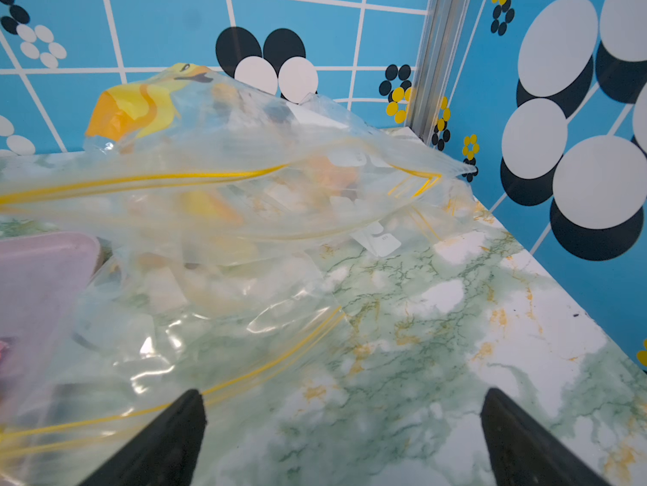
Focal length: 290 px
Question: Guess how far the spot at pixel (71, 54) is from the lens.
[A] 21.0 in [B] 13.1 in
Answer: [B]

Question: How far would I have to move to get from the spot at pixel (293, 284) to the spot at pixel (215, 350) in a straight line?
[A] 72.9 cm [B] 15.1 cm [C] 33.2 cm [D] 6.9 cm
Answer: [D]

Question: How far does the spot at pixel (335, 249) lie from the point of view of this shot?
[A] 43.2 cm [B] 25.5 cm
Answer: [B]

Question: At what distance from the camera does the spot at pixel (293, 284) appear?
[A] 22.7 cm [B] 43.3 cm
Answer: [A]

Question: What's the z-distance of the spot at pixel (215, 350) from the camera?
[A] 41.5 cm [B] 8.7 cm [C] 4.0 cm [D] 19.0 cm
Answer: [D]

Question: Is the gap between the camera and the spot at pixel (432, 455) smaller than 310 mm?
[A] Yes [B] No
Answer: [A]

